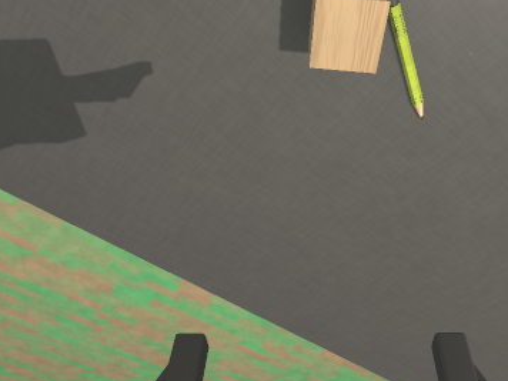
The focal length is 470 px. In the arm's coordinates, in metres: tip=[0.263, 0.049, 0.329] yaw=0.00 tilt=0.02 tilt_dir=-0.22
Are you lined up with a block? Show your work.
Block: at (347, 22)
Going straight down, the gripper lands at: (309, 3)
Offset right in the image ≈ 0.024 m
Offset up in the image ≈ 0.003 m
Image right, in the arm's axes = (cos(yaw), sin(yaw)) = (cos(0.00), sin(0.00)) = (1.000, 0.000)
Image up, in the arm's axes = (-sin(yaw), cos(yaw)) = (0.000, 1.000)
Move = offset right × image right + offset up × image up = 0.024 × (1.000, 0.000) + 0.003 × (0.000, 1.000) = (0.024, 0.003) m
Target = tip + move = (0.263, 0.049) + (0.024, 0.003) = (0.287, 0.052) m
Length of the move = √(0.024² + 0.003²) = 0.024 m
Lined up (within 0.02 m)? 0.024 ≥ 0.02, so no
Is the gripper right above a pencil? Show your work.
Pencil: at (404, 50)
Going straight down, the gripper lands at: (309, 3)
Offset right in the image ≈ 0.071 m
Offset up in the image ≈ -0.032 m
Image right, in the arm's axes = (cos(yaw), sin(yaw)) = (cos(0.00), sin(0.00)) = (1.000, 0.000)
Image up, in the arm's axes = (-sin(yaw), cos(yaw)) = (0.000, 1.000)
Move = offset right × image right + offset up × image up = 0.071 × (1.000, 0.000) + (-0.032) × (0.000, 1.000) = (0.071, -0.032) m
Target = tip + move = (0.263, 0.049) + (0.071, -0.032) = (0.334, 0.017) m
Length of the move = √(0.071² + (-0.032)²) = 0.078 m
Lined up (within 0.02 m)? 0.078 ≥ 0.02, so no
